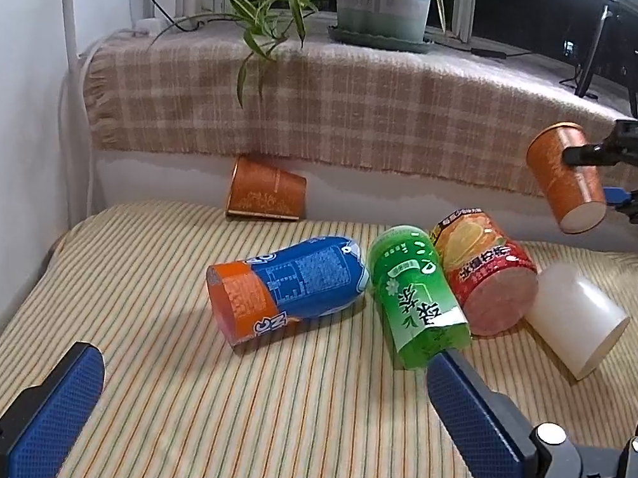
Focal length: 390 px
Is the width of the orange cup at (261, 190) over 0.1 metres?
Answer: nope
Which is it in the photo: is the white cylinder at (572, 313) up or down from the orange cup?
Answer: down
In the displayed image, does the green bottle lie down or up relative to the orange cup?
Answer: down
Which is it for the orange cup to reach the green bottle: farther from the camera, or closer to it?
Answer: closer
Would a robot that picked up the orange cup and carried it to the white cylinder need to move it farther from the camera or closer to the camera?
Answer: closer
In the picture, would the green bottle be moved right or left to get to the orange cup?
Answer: left
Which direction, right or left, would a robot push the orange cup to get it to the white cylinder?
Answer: right
